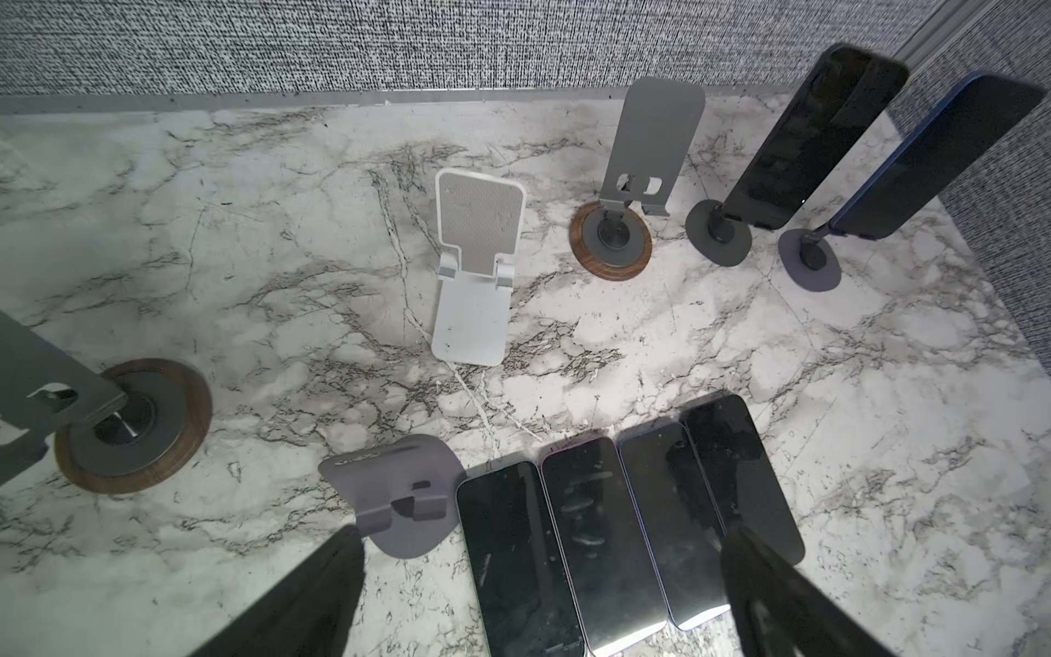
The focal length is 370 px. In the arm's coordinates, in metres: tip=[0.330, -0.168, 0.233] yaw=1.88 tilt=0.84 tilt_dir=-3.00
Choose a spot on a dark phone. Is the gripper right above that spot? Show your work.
Dark phone: pixel (531, 621)
Spot straight below the gripper: (486, 507)
Error right in the picture ≈ 0.037 m
Error up in the picture ≈ -0.075 m
Picture right, in the arm's axes = (cos(yaw), sin(yaw)) = (cos(1.88), sin(1.88)) = (-0.304, 0.953)
Picture up, in the arm's axes = (-sin(yaw), cos(yaw)) = (-0.953, -0.304)
Move = error right × picture right + error up × picture up = 0.037 × (-0.304, 0.953) + (-0.075) × (-0.953, -0.304) = (0.060, 0.058) m
New position = tip + move = (0.330, -0.168) + (0.060, 0.058) = (0.390, -0.110) m
Distance to move = √(0.060² + 0.058²) = 0.083 m
Lined up (within 0.02 m)? 0.083 ≥ 0.02, so no
